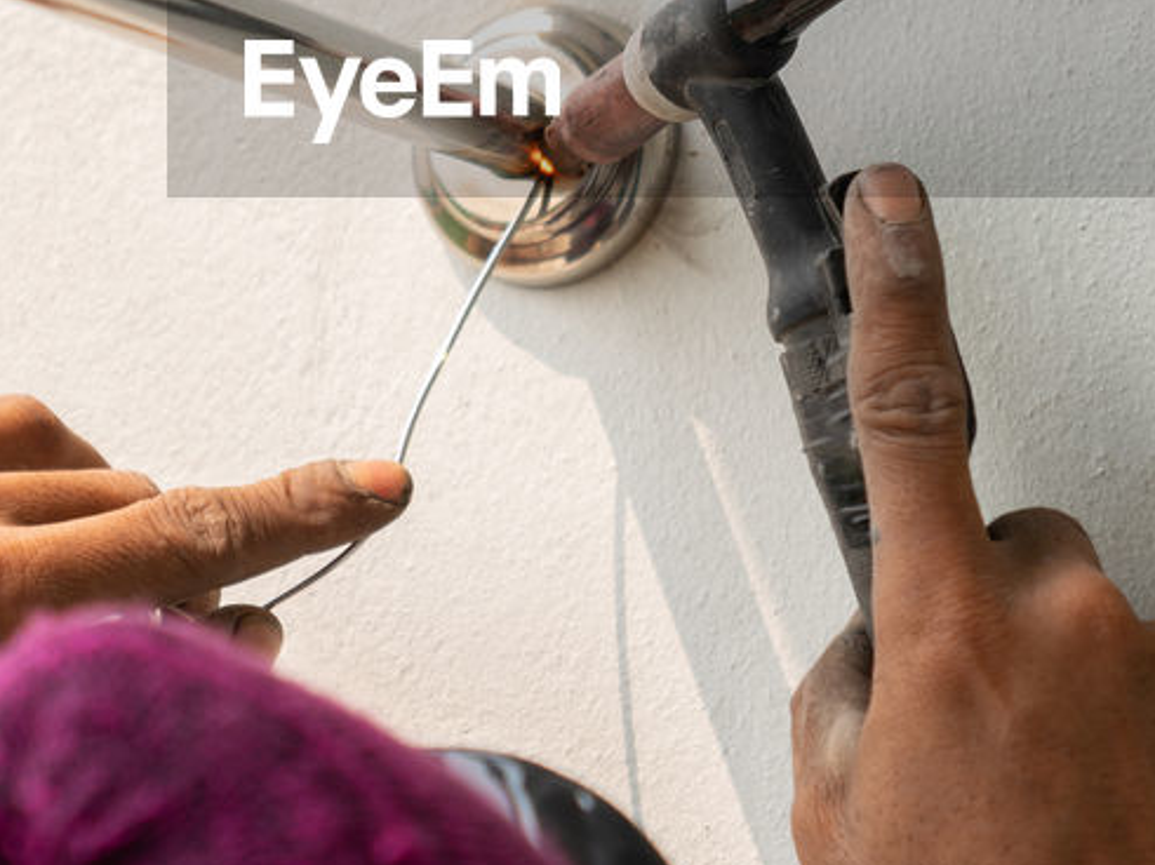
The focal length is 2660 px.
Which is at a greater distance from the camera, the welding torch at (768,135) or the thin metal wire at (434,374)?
the thin metal wire
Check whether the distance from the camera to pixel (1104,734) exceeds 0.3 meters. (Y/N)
Y
